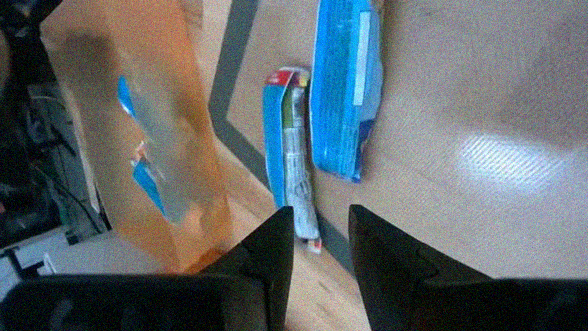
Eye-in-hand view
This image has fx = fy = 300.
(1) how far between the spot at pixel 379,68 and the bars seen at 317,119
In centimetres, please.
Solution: 4.5
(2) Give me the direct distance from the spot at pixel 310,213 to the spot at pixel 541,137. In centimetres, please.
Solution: 14.5
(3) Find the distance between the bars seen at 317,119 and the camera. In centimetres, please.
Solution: 17.9
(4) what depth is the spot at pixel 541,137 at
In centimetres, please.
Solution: 13.4
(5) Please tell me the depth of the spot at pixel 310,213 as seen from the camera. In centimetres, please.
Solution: 22.6
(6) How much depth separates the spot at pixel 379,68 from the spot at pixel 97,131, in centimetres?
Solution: 22.0
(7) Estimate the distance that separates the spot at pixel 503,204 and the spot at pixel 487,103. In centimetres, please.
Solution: 5.3
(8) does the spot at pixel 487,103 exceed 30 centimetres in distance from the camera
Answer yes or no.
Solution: no
